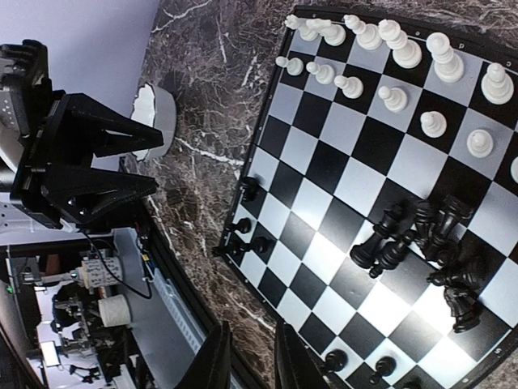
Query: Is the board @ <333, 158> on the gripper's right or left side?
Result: right
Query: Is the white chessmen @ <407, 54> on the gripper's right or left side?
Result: right
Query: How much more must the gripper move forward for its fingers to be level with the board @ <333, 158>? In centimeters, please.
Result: around 12.9 cm
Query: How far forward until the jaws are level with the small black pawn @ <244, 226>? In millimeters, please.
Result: around 172 mm
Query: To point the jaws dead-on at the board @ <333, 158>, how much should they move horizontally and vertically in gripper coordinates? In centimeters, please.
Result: right: 6.0 cm / up: 2.6 cm
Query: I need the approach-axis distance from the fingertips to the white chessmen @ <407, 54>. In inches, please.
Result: around 3.9 in
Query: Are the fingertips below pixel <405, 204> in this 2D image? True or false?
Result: true
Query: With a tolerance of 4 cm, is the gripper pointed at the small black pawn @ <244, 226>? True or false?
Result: false
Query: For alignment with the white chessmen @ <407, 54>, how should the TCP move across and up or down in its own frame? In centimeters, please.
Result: right: 9.5 cm / up: 10.6 cm
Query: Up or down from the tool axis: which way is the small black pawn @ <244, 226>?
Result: down
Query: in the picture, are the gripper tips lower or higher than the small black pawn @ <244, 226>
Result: lower
